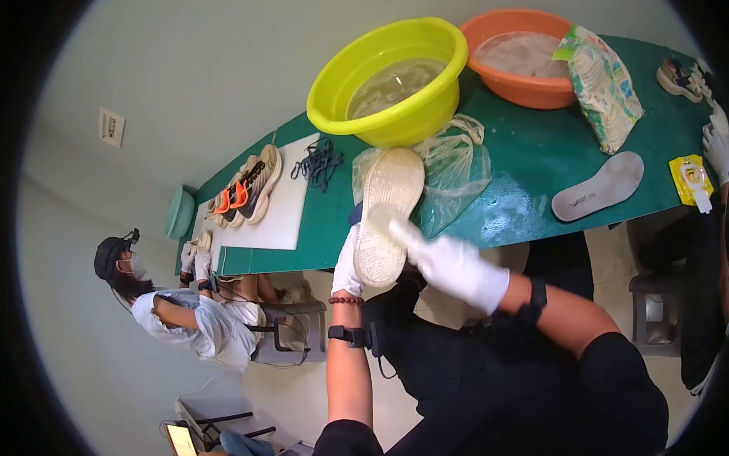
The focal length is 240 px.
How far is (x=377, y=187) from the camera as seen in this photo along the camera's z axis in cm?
42.7

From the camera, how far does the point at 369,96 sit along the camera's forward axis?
22.34 inches

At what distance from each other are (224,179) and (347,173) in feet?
2.78

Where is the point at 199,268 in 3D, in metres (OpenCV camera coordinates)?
(-0.707, 0.171, 0.830)

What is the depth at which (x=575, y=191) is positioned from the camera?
0.30 meters

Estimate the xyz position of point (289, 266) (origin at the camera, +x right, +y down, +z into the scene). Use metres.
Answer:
(-0.206, 0.106, 0.628)

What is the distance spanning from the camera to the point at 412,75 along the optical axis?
1.710 feet

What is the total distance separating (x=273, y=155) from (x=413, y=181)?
1.696 feet

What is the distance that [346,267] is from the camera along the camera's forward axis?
0.43 m

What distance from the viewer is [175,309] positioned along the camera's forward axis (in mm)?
691

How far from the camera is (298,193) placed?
667 millimetres

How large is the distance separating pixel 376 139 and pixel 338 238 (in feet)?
0.79

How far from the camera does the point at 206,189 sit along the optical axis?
3.736 ft

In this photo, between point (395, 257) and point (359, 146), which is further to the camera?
point (359, 146)

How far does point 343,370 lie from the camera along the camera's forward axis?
0.34 metres

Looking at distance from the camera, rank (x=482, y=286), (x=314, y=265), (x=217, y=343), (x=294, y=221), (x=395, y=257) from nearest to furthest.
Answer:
1. (x=482, y=286)
2. (x=395, y=257)
3. (x=314, y=265)
4. (x=294, y=221)
5. (x=217, y=343)

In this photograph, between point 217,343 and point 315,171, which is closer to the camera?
point 315,171

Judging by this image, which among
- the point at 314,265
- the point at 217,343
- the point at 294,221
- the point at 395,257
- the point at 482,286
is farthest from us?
the point at 217,343

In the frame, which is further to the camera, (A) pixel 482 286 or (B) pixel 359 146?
(B) pixel 359 146

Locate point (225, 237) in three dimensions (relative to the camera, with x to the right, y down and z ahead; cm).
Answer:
(-56.0, 4.1, 84.6)

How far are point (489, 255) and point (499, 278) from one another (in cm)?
78.4

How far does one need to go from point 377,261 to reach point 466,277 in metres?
0.15

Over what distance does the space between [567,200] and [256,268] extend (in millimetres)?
823
